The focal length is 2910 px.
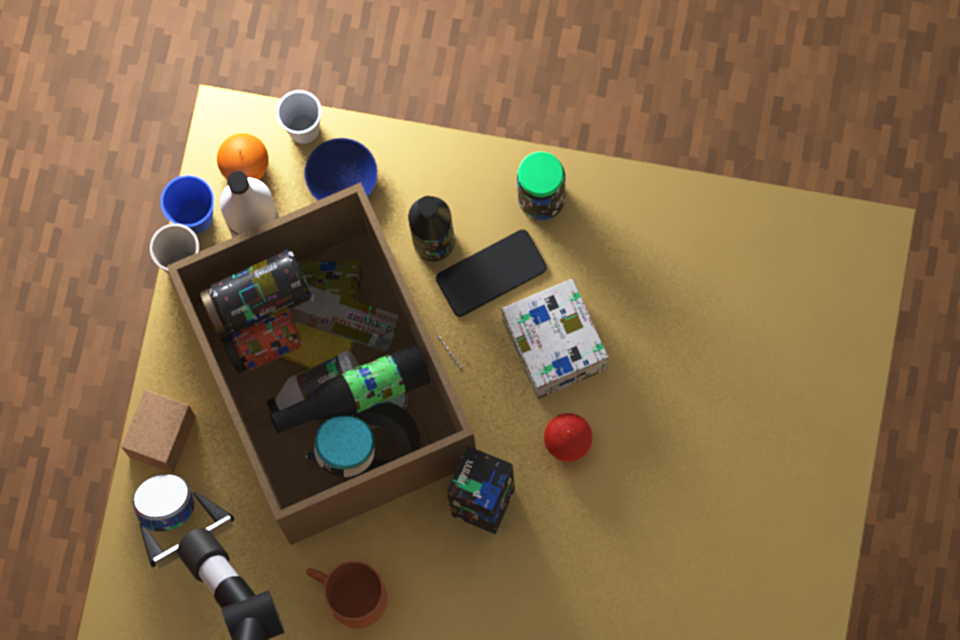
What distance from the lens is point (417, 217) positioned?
165.19 inches

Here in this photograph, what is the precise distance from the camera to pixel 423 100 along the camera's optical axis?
16.669 feet

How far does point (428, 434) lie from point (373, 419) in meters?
0.124

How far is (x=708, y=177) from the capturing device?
171.97 inches

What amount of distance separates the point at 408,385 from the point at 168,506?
0.385m

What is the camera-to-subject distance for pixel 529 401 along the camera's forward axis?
4296 mm

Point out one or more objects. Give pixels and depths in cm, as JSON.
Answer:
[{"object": "bottle", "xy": [358, 389], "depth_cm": 414.4}, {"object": "mug", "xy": [353, 593], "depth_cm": 423.3}]

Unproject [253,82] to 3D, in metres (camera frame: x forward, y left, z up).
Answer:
(5.098, 0.396, 0.416)

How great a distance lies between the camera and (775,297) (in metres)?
4.322

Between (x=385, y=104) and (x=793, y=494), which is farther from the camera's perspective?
(x=385, y=104)

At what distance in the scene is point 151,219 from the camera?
16.551 feet

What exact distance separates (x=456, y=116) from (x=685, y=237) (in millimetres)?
836

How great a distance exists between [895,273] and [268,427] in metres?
0.957

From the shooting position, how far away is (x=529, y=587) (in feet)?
13.885

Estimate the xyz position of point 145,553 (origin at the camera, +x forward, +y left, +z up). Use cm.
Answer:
(426.0, 48.9, -34.2)

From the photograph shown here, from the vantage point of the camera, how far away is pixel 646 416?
428.6cm

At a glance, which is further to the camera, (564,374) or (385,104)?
(385,104)
